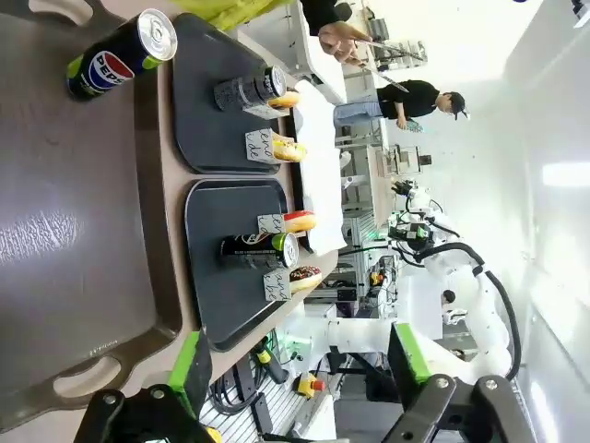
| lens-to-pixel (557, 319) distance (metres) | 2.29 |
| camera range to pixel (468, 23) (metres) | 2.71 |
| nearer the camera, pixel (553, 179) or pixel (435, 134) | pixel (553, 179) |
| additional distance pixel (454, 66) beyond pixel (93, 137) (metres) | 2.70 |
